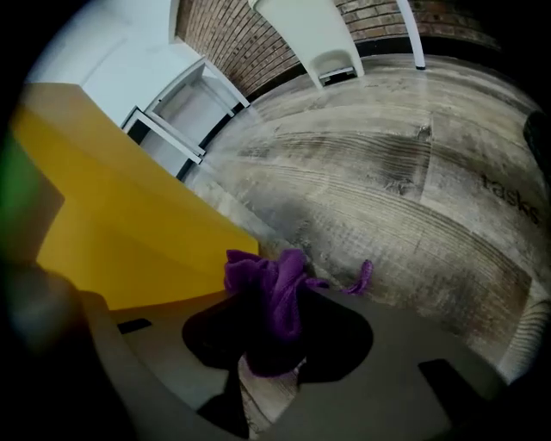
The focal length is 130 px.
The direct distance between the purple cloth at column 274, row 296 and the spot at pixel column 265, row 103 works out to 100.7 centimeters.
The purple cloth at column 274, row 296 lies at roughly 9.4 centimeters from the camera.
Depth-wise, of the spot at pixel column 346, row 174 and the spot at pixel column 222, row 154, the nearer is the spot at pixel column 346, row 174.
